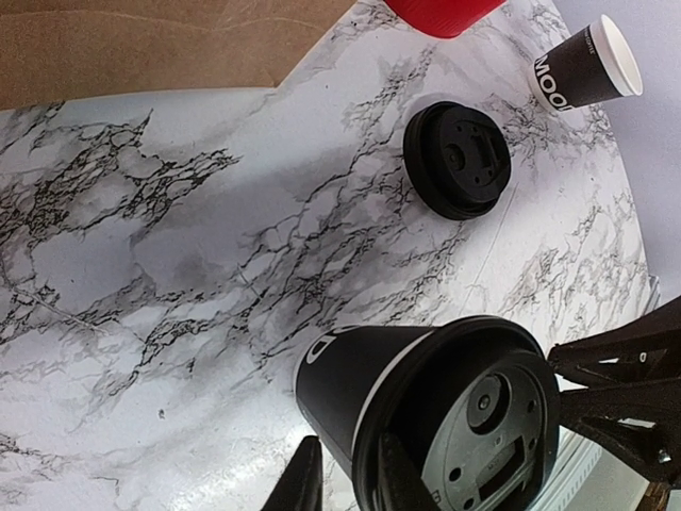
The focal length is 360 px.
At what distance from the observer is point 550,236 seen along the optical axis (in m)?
0.316

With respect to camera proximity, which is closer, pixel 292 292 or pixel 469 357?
pixel 469 357

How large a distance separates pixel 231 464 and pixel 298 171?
17.3 cm

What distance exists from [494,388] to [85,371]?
7.30 inches

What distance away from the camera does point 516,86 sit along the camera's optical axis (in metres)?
0.313

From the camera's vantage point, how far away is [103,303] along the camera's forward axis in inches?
5.99

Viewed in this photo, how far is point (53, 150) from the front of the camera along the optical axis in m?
0.141

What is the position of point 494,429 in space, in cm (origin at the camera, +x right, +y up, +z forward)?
(4.6, -5.3, 9.9)

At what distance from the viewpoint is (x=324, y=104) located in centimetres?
21.3

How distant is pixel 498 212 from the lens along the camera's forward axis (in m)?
0.280

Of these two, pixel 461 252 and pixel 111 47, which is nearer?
pixel 111 47

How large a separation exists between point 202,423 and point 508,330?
0.158m

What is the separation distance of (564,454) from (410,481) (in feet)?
1.309

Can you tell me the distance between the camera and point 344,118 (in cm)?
22.0

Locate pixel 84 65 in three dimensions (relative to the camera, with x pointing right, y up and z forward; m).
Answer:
(-0.114, 0.086, 0.111)

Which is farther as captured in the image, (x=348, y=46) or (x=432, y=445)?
(x=348, y=46)

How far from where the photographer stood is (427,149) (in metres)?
0.224

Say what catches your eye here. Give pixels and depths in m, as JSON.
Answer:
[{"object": "open black cup", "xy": [586, 66], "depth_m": 0.254}, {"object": "loose lid", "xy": [458, 160], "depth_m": 0.233}]
